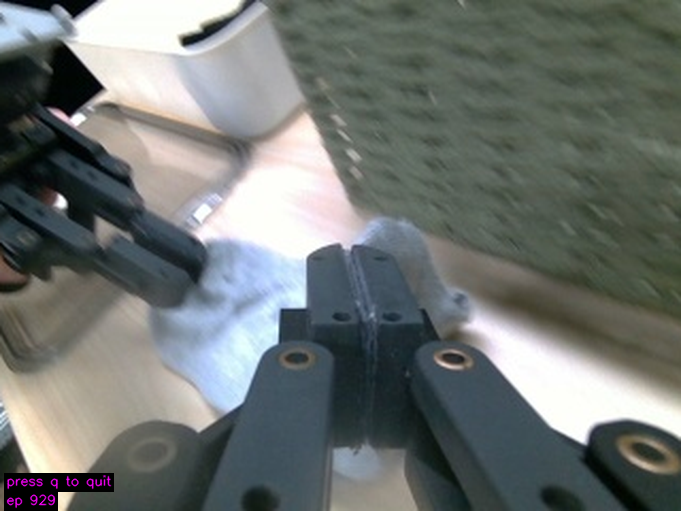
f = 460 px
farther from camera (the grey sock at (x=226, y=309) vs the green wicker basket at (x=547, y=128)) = The grey sock.
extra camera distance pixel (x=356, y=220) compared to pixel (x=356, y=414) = 16 cm.
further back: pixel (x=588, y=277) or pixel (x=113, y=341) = Pixel (x=113, y=341).
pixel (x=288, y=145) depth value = 30 cm.
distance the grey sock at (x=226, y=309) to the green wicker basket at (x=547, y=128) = 14 cm.
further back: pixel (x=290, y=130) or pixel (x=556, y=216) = Pixel (x=290, y=130).
